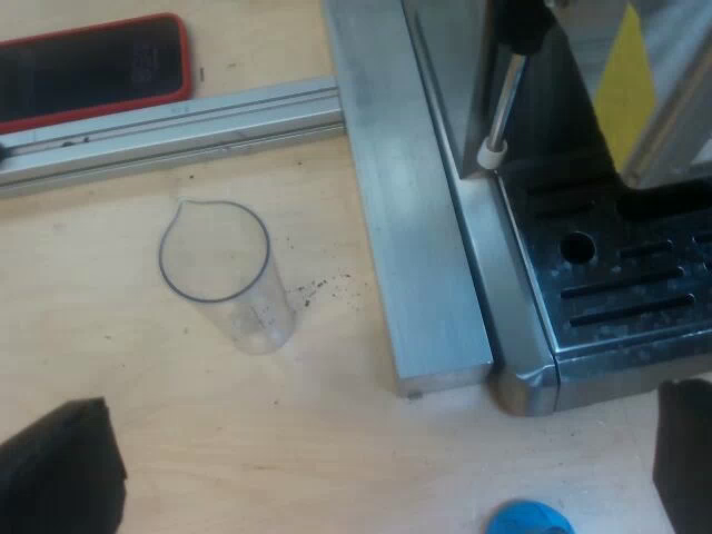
distance camera to point (167, 338): 42 cm.
point (496, 66) depth: 30 cm.
Distance (the aluminium rail at pixel (167, 128), point (570, 154)): 26 cm.
the espresso machine at pixel (523, 367) to the phone at pixel (89, 67) straight line: 37 cm.
point (471, 428)/the steam wand at pixel (501, 111) closer to camera: The steam wand at pixel (501, 111).
